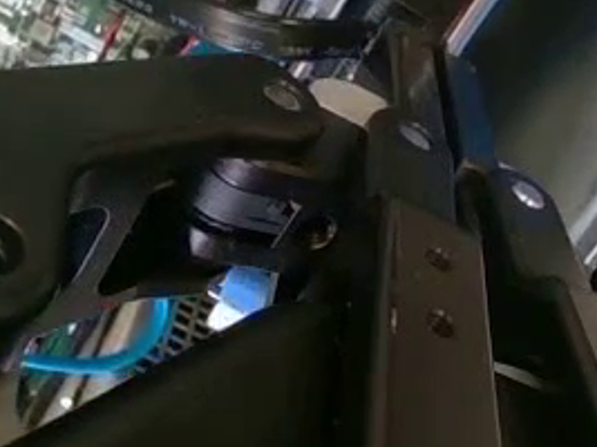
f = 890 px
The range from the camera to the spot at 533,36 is 257 mm.
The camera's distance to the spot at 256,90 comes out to 113 mm.
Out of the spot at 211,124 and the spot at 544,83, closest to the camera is the spot at 211,124.
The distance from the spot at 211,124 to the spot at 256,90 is 12 mm.
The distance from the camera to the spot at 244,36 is 150 mm.
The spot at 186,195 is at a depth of 112 mm.
